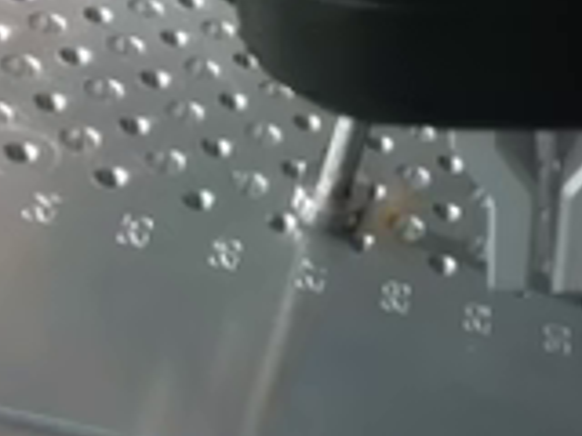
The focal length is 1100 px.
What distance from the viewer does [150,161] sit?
0.891 feet

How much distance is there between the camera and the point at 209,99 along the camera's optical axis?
11.49 inches

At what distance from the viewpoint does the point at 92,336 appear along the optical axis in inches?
9.03

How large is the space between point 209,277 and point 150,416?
0.039 m

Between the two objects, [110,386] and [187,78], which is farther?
[187,78]

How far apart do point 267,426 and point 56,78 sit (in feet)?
0.367

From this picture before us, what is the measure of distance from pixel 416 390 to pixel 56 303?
76 mm

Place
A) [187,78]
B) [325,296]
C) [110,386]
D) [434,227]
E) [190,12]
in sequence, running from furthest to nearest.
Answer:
[190,12], [187,78], [434,227], [325,296], [110,386]

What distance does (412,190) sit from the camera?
0.927ft

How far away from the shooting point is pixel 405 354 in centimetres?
24.3

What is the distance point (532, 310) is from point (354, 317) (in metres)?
0.045

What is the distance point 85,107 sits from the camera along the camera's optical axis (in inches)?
10.99

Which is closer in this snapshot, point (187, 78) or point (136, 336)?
point (136, 336)

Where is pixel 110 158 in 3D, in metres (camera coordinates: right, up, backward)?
(-0.041, 0.014, -0.268)

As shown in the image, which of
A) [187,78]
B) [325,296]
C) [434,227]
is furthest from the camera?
[187,78]

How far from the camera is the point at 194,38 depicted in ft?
1.016

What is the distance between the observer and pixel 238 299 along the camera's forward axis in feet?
0.801

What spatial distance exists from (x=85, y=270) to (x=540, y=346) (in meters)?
0.102

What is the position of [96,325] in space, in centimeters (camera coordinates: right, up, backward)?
(-3.8, -2.2, -23.1)

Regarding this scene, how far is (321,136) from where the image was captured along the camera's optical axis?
11.46 inches

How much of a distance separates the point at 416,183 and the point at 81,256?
8.9 centimetres

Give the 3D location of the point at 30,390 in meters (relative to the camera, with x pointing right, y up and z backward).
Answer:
(-0.048, -0.032, -0.217)

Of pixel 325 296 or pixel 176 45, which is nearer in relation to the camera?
pixel 325 296
